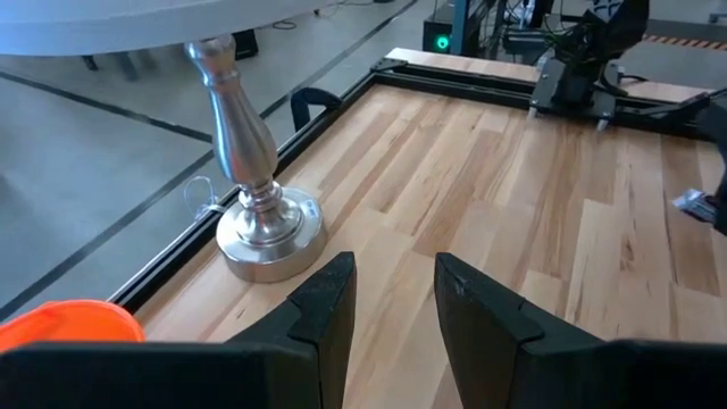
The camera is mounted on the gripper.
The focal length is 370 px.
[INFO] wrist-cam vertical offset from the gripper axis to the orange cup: down: 12.1 cm
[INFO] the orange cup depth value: 27.9 cm
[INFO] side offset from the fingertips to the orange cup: left: 23.0 cm
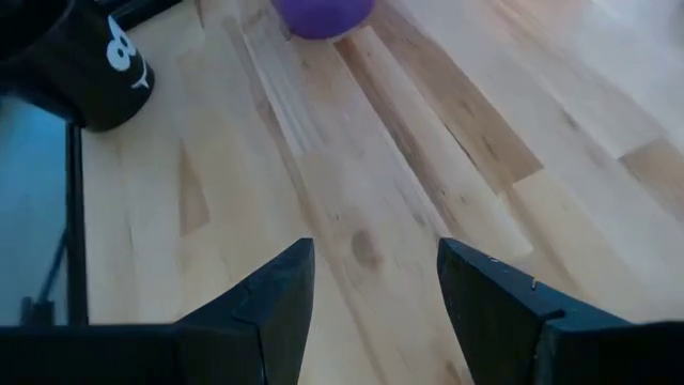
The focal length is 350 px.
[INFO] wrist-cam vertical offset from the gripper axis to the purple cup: up: 9.8 cm
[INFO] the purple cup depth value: 36.0 cm
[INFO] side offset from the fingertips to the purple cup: left: 4.5 cm
